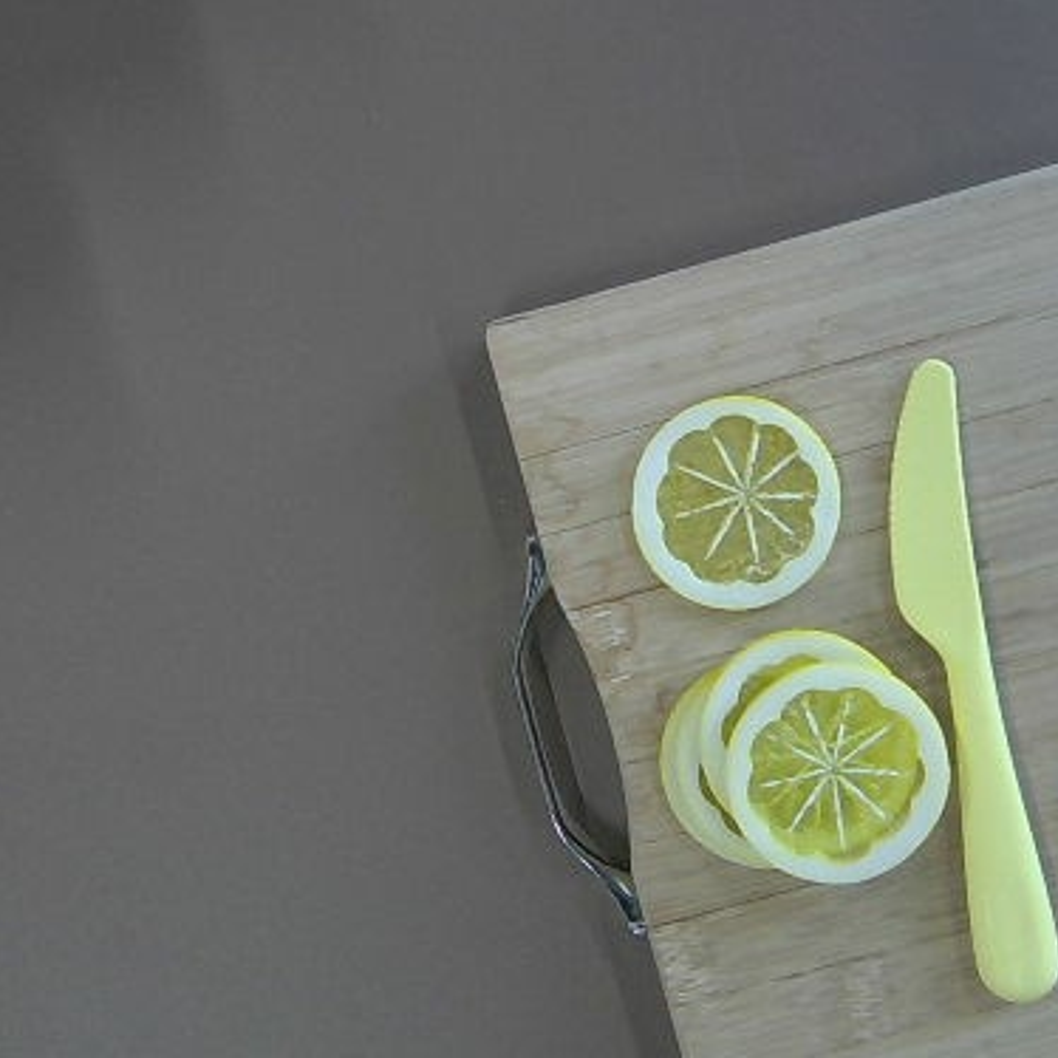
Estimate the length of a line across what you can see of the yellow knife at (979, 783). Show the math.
Real size ≈ 16.5 cm
Endpoints: (908, 392), (1019, 999)
Apparent size = √((1019 − 908)² + (999 − 392)²) = 617 px
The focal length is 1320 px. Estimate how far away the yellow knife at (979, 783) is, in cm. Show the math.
Depth = focal length × real size / apparent size = 1320 × 16.5 / 617 = 35.3 cm
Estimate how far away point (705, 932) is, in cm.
36.1
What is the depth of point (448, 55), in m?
0.393
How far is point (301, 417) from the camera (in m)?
0.387
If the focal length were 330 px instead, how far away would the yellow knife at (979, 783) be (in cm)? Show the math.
Depth = focal length × real size / apparent size = 330 × 16.5 / 617 = 8.8 cm
